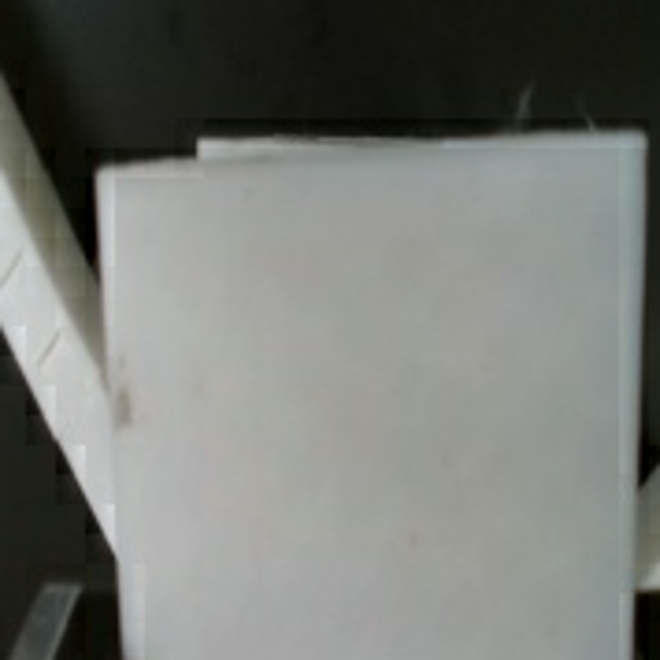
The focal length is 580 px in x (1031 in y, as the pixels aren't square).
Query: Please tell me the depth of the spot at (465,109) as seen from the camera. In millimetres, please. Number only.
Result: 221
Query: What distance is the spot at (120,109) from the camera at (millimetres)? Number only.
Result: 227
Query: How far is the spot at (480,61) from where the picture was taken (millimetres)? Number only.
Result: 220
